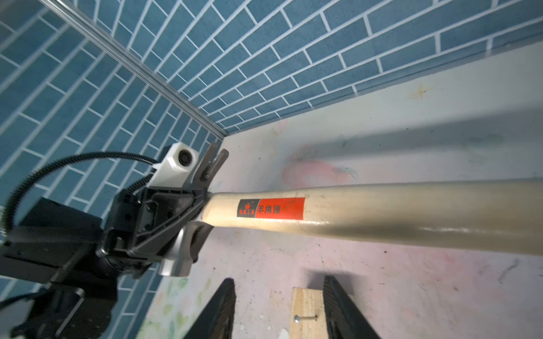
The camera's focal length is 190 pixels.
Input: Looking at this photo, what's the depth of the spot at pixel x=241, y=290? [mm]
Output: 394mm
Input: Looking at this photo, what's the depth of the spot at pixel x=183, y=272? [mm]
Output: 184mm
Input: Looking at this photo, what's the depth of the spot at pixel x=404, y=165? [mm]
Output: 304mm
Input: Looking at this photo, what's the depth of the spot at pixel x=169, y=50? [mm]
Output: 536mm
